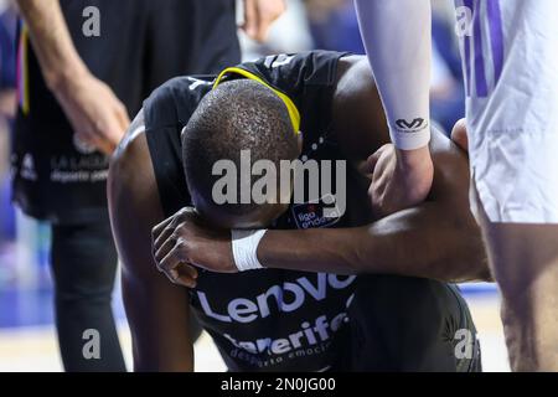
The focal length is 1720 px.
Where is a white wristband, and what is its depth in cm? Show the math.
Pixel: (246, 248)
Edge pixels: (244, 271), (247, 230)
Apparent size = sqrt((247 - 244)**2 + (271 - 230)**2) = 41 px
Physical size ~ 6.5 cm
Distance = focal length * physical size / apparent size = 1720 * 6.5 / 41 = 272.7 cm
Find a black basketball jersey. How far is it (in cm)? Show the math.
Pixel: (263, 294)
Edge pixels: (241, 66), (283, 369)
Apparent size = sqrt((283 - 241)**2 + (369 - 66)**2) = 306 px
Physical size ~ 51.4 cm
Distance = focal length * physical size / apparent size = 1720 * 51.4 / 306 = 288.9 cm
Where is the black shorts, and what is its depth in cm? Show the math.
Pixel: (408, 328)
Edge pixels: (347, 324), (476, 335)
Apparent size = sqrt((476 - 347)**2 + (335 - 324)**2) = 129 px
Physical size ~ 21.6 cm
Distance = focal length * physical size / apparent size = 1720 * 21.6 / 129 = 288.0 cm
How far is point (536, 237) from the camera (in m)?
2.514
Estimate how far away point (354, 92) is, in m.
2.790
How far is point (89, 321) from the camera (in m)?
3.325
